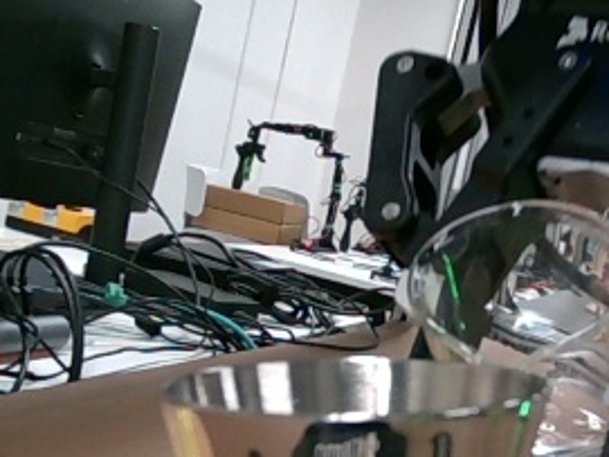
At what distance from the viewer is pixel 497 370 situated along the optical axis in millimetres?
134

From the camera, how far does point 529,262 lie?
0.680ft

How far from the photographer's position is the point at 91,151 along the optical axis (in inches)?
45.19

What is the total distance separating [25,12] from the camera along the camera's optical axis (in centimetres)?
98.7

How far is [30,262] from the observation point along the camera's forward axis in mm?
888

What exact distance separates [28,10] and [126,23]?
0.425ft

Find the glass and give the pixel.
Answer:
[529, 336]

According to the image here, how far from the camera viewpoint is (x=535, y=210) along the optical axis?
0.207 m

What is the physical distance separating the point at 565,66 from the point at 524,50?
0.015 meters

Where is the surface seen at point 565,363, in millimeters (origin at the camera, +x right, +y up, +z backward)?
(58, -30, -187)

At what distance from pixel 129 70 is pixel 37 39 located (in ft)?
0.389

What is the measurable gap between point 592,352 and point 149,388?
1.954ft

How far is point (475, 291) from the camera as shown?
210 millimetres

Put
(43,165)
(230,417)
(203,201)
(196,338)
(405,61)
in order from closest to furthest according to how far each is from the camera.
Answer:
(230,417)
(405,61)
(196,338)
(43,165)
(203,201)

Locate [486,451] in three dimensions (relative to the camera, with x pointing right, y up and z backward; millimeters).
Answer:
(20, -25, -95)

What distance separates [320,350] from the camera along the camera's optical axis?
1.082m

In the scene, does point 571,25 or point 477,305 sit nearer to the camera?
point 477,305

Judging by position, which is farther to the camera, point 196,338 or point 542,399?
point 196,338
